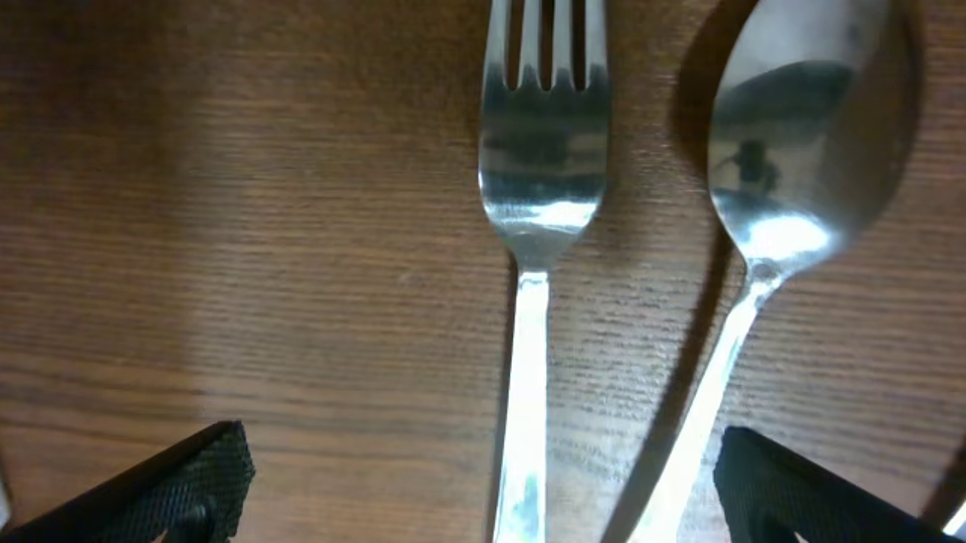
Prompt: Would a gripper moving from the spoon at (793, 136) to the fork at (538, 166) need to go rightward in the frame?
Response: no

Prompt: Printed on a clear overhead transparency and flipped over, which side of the spoon at (793, 136) would the fork at (538, 166) show up on, right or left?
Response: right

